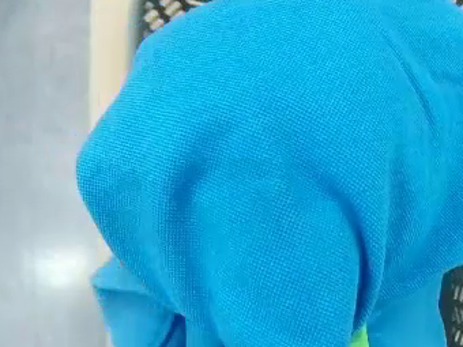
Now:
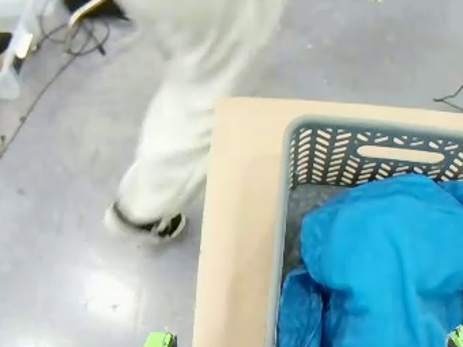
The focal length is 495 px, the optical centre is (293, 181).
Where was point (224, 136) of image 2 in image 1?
[106, 19]
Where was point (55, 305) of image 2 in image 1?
[40, 220]
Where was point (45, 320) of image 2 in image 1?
[34, 238]
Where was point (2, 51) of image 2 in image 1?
out of view
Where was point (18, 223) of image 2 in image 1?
out of view
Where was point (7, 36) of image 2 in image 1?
out of view
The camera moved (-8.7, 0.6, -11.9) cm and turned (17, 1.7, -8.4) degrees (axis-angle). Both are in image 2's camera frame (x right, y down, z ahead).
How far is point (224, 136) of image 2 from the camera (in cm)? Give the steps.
Match in image 1: (106, 19)
Lens distortion: too large to triangulate
Depth by eye ≈ 54.2 cm
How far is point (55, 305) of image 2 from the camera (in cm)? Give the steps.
Match in image 1: (40, 220)
Lens distortion: too large to triangulate
Depth by eye ≈ 124.5 cm
